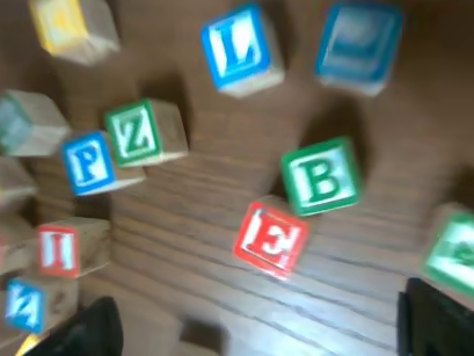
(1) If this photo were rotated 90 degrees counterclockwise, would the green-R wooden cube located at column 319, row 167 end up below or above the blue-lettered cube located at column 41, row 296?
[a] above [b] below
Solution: [a]
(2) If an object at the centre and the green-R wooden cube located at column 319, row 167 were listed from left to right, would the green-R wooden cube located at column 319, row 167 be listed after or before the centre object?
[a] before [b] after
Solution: [b]
